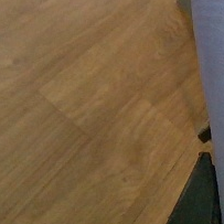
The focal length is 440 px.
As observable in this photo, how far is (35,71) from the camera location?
2.334ft

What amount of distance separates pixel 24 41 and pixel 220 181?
68.3 centimetres

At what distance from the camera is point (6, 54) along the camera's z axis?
0.708 metres

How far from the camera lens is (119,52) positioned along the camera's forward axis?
795 mm

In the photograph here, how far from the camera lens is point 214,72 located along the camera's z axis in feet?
0.275

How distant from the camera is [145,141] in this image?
72.6cm

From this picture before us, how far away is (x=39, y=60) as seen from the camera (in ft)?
2.371

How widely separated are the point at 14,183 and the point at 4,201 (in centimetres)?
2.6

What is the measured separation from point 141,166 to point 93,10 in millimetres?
306

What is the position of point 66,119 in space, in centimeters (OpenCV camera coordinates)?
(-6.5, 1.0, 69.0)

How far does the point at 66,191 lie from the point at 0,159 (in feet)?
0.322

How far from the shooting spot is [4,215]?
60.3 cm

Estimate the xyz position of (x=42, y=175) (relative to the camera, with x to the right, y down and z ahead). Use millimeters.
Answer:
(-92, 86, 639)

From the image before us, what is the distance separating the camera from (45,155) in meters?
0.653

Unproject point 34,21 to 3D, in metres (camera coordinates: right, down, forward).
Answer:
(-0.126, -0.152, 0.755)

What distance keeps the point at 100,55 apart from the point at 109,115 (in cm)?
11.6

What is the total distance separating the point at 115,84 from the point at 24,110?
0.160 m

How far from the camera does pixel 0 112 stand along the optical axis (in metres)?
0.662
